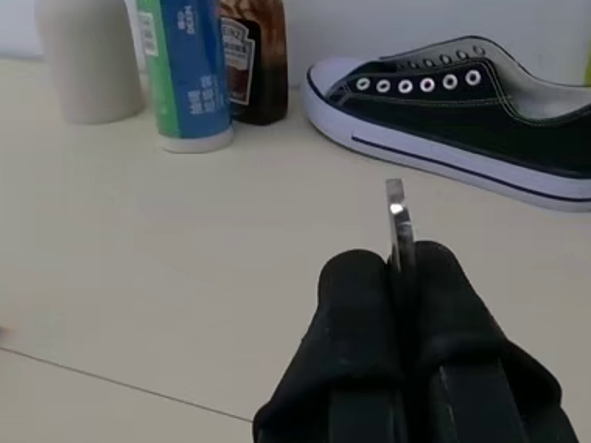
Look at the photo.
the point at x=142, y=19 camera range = 435 mm
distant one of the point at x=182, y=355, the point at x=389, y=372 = The point at x=182, y=355
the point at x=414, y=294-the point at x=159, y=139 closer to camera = The point at x=414, y=294
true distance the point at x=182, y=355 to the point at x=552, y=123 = 266 mm
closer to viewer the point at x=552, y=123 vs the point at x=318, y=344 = The point at x=318, y=344
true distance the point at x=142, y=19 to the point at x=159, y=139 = 93 mm
